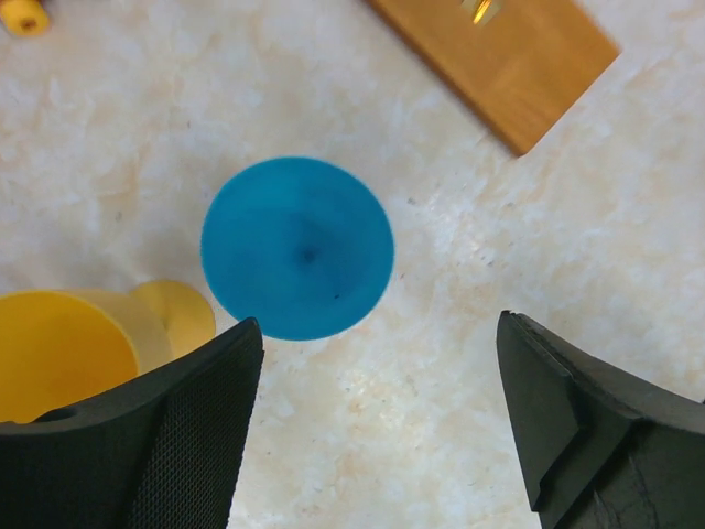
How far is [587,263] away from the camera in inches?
15.35

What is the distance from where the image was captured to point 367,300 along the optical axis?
0.220m

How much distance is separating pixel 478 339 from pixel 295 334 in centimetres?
21.6

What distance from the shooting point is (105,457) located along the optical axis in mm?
65

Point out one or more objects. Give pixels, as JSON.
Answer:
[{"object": "blue glass", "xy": [296, 263]}]

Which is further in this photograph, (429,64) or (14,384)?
(429,64)

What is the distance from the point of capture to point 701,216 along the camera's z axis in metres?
0.395

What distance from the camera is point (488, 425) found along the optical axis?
1.270ft

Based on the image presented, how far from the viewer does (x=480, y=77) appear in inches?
14.24

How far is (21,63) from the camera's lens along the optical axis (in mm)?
363

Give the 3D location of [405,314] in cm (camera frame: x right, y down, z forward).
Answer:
(4.4, 4.0, 38.2)

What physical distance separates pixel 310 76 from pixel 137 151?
14.3 cm

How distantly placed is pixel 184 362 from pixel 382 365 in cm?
28.8

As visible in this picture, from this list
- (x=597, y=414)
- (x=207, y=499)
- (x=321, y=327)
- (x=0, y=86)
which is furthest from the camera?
(x=0, y=86)

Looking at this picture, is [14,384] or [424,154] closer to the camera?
[14,384]

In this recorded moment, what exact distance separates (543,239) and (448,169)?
99 mm

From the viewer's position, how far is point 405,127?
0.379m

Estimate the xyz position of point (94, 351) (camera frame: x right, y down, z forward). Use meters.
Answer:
(-0.111, 0.037, 0.212)
